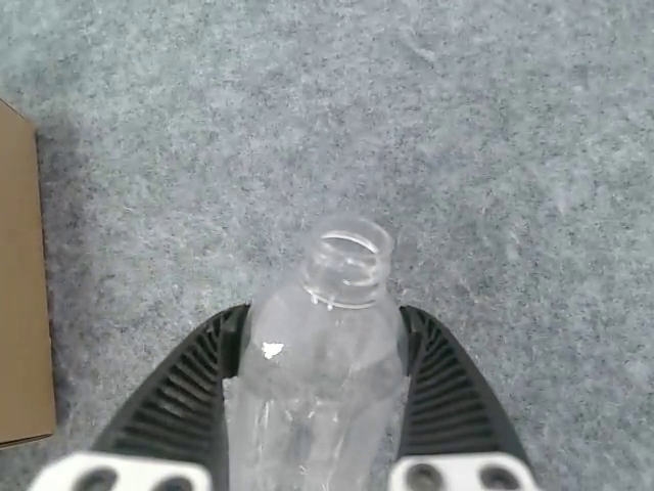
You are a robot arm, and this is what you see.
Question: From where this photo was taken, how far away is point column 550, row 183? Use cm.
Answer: 22.2 centimetres

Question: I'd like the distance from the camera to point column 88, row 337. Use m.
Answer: 0.213 metres

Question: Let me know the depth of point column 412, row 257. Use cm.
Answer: 21.5 centimetres

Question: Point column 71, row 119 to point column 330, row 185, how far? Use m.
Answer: 0.148 metres

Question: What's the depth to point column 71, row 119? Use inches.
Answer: 9.9 inches

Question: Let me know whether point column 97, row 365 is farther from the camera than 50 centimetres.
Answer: No

